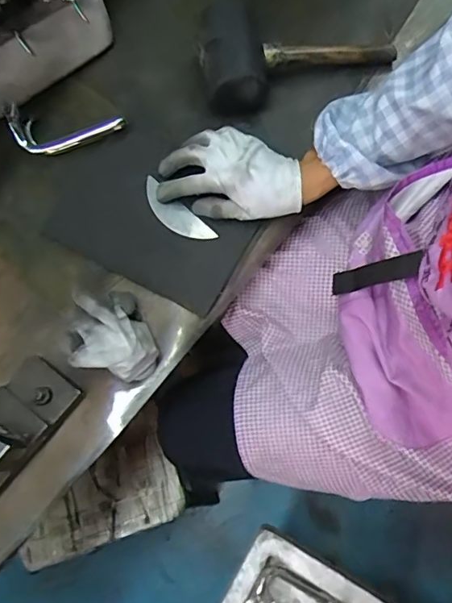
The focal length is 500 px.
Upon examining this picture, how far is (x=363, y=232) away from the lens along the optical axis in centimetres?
52.4

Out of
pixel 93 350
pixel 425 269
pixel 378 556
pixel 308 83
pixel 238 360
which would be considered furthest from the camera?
pixel 378 556

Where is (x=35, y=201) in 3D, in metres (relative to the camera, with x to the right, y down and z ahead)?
(-0.215, -0.114, 0.578)

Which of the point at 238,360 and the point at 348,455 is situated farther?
the point at 238,360

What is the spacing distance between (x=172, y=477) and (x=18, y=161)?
55.5 centimetres

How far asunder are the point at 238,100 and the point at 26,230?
0.279 m

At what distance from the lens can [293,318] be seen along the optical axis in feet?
2.000

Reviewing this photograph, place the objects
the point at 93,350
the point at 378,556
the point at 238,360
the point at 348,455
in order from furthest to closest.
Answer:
the point at 378,556 > the point at 238,360 > the point at 348,455 > the point at 93,350

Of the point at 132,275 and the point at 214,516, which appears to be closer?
the point at 132,275

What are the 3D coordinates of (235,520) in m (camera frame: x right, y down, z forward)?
(0.025, 0.522, 1.199)

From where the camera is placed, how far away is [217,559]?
3.946ft

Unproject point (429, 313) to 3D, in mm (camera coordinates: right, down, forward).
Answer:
(182, 11, 434)

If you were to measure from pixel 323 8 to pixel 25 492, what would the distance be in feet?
2.355

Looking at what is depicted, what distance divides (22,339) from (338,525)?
94.0 centimetres

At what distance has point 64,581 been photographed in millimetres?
1197

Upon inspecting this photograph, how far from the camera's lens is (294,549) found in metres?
0.667

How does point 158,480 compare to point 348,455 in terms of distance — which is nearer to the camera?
point 348,455

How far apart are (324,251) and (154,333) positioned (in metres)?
0.229

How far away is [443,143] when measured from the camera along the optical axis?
46.5 cm

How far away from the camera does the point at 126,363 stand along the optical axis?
0.460 meters

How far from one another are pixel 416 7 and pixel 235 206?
39.9 centimetres

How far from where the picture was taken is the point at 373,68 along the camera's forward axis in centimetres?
60.9

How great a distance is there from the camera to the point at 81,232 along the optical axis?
0.567 meters
